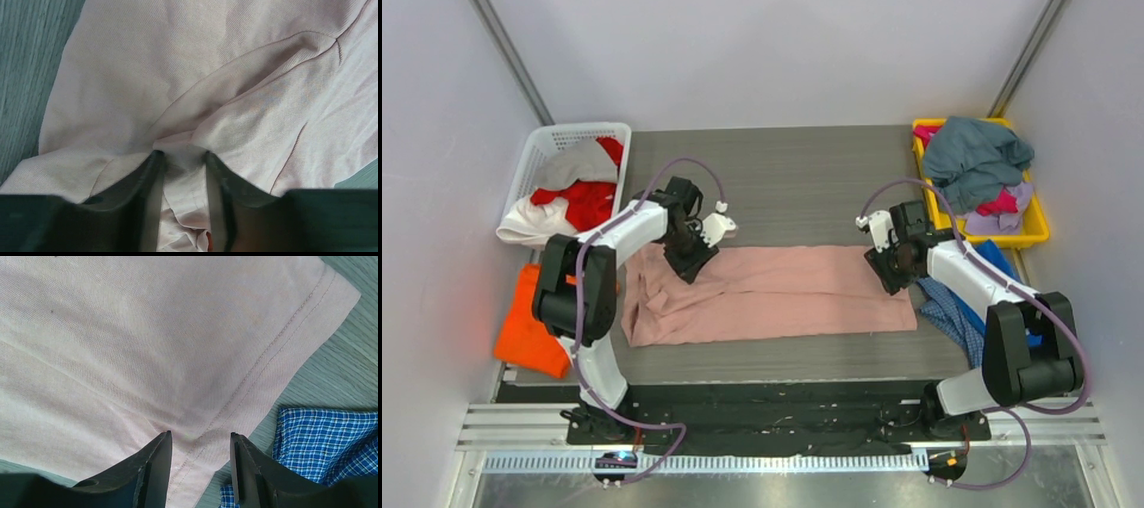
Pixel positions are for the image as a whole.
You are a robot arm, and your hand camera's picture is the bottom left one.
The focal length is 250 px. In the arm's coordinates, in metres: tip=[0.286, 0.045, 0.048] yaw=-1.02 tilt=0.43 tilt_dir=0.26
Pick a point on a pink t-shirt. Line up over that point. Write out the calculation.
Pink t-shirt: at (128, 338)
Going straight down, the gripper lands at: (197, 416)
Error right in the image ≈ -0.040 m
Error up in the image ≈ 0.053 m
Image right, in the arm's axes = (cos(yaw), sin(yaw)) = (cos(-1.02), sin(-1.02)) = (0.523, -0.852)
Image up, in the arm's axes = (-sin(yaw), cos(yaw)) = (0.852, 0.523)
Move = error right × image right + error up × image up = -0.040 × (0.523, -0.852) + 0.053 × (0.852, 0.523) = (0.024, 0.062) m
New position = tip + move = (0.286, 0.045) + (0.024, 0.062) = (0.310, 0.107) m
Length of the move = √(0.024² + 0.062²) = 0.066 m
Lined up before the move (within 0.02 m)? 0.066 ≥ 0.02, so no
